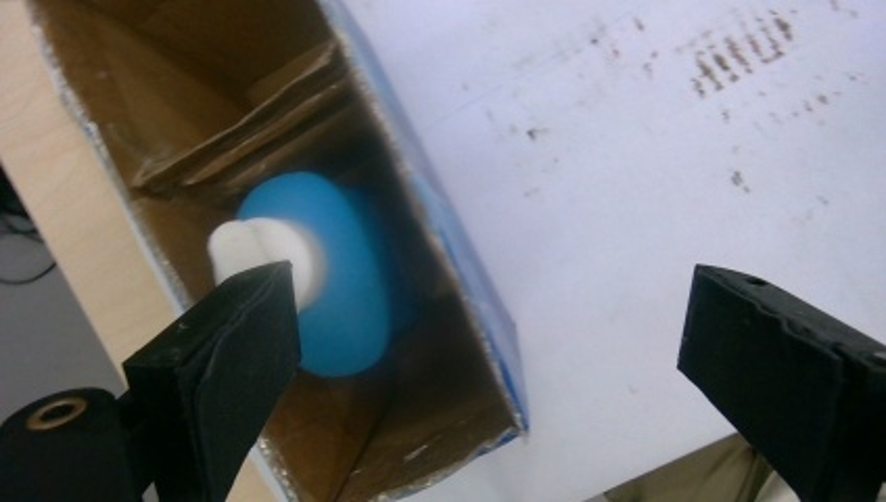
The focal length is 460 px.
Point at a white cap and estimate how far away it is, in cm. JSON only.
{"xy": [260, 241], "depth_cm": 12.6}
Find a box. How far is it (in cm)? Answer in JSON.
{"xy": [222, 93], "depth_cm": 29.3}
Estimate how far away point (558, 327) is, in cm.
32.7
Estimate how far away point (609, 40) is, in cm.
31.2
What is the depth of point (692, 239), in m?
0.316
